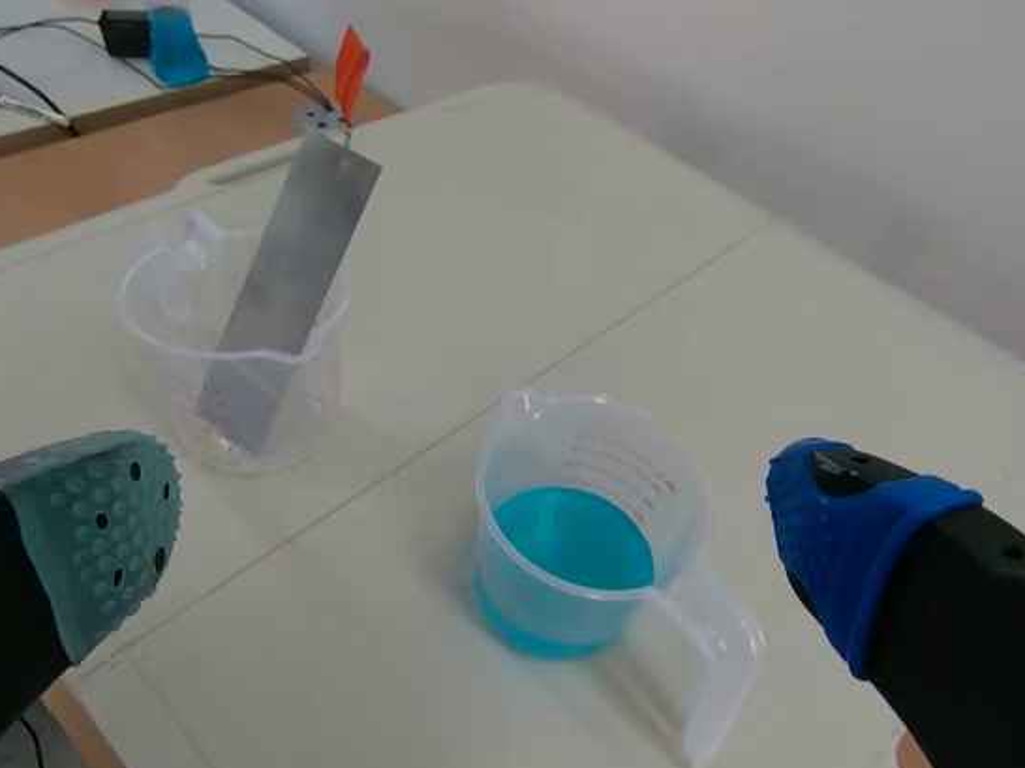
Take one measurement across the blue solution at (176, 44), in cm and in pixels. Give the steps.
True size ≈ 5.7 cm
Opposite edges: (150, 46), (197, 44)
Size in the image = √((197 - 150)² + (46 - 44)²) = 47 px
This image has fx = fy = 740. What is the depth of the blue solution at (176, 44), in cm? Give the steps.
Distance from the camera = focal length · true size / size in the image = 740 · 5.7 / 47 = 89.7 cm
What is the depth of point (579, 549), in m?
0.336
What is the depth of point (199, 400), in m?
0.307
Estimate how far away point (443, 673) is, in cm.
31.6
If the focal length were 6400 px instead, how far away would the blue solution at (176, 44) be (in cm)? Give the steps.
Distance from the camera = focal length · true size / size in the image = 6400 · 5.7 / 47 = 776.2 cm
